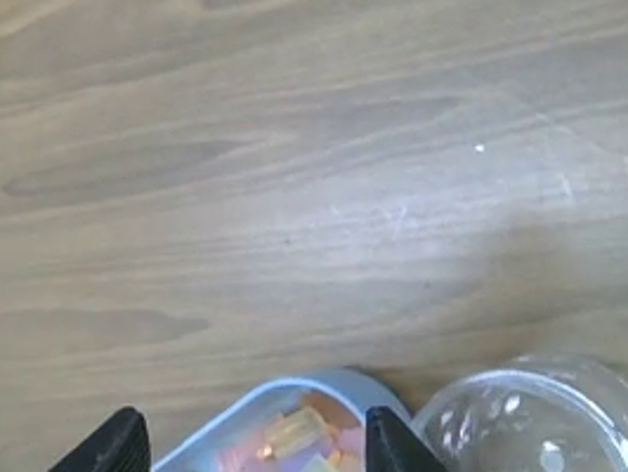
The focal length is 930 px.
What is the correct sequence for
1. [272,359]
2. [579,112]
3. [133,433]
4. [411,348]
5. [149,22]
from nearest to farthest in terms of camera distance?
[133,433], [579,112], [411,348], [272,359], [149,22]

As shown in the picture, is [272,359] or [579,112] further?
[272,359]

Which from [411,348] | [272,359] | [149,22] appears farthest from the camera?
[149,22]

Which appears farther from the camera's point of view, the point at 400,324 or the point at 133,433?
the point at 400,324

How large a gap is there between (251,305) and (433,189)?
102mm

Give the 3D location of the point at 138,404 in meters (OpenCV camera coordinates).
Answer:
(-0.088, 0.085, 0.457)

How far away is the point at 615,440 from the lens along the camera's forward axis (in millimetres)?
327

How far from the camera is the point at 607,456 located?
342 mm

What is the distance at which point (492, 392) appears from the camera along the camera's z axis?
367 millimetres

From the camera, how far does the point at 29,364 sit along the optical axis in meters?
0.495

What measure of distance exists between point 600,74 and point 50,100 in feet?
0.908

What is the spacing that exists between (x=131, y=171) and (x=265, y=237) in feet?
0.276

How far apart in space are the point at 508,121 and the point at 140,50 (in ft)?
0.612

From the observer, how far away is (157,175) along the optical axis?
1.465ft

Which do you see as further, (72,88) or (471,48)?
(72,88)

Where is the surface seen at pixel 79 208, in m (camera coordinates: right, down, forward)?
(-0.120, -0.013, 0.472)

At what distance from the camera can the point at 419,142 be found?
1.241 feet

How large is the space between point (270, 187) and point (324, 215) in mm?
30

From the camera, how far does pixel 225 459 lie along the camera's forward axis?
422 millimetres

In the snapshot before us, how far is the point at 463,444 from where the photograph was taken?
1.212 ft

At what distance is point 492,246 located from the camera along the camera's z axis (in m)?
0.364

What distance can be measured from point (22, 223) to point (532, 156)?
10.90 inches

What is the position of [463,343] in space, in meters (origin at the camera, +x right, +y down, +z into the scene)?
(0.060, 0.043, 0.370)
